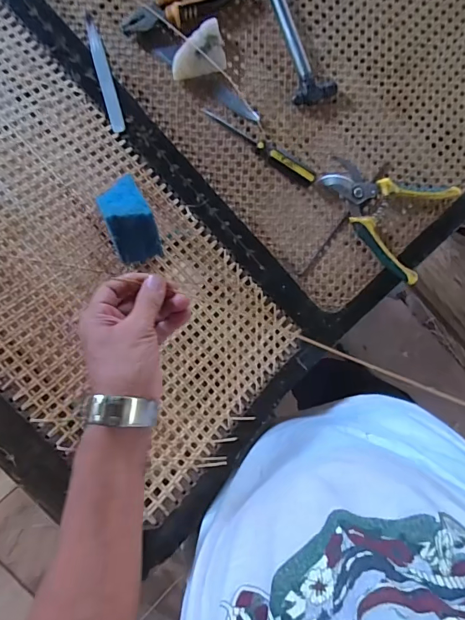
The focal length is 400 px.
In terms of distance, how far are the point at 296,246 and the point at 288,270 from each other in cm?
3.5

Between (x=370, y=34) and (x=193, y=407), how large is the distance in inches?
21.29

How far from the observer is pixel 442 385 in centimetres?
130.0

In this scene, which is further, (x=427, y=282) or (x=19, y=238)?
(x=427, y=282)

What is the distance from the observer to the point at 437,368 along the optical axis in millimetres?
1308

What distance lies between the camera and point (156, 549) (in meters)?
0.411

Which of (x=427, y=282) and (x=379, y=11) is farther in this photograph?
(x=427, y=282)

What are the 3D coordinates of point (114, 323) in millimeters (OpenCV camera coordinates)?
(-107, 12, 359)

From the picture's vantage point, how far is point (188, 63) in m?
0.500

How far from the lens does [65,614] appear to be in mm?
284

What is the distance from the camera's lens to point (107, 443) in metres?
0.314

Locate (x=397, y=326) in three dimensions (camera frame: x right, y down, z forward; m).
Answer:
(0.543, 0.055, 1.300)

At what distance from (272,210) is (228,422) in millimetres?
283

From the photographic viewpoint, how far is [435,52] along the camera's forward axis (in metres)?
0.532

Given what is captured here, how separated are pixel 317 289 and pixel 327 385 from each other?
0.289m

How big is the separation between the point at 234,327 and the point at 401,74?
408mm

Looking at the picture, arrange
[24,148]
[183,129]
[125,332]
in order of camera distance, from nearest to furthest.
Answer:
1. [125,332]
2. [24,148]
3. [183,129]

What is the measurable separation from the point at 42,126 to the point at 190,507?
0.480 metres

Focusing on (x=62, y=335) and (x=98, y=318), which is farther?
(x=62, y=335)

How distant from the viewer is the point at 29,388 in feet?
1.303

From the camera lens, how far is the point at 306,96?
1.681 ft

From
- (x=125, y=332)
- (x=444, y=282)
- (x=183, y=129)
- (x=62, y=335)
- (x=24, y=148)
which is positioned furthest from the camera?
(x=444, y=282)

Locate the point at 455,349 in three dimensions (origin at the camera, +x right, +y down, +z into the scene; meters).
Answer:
(0.737, 0.129, 1.308)
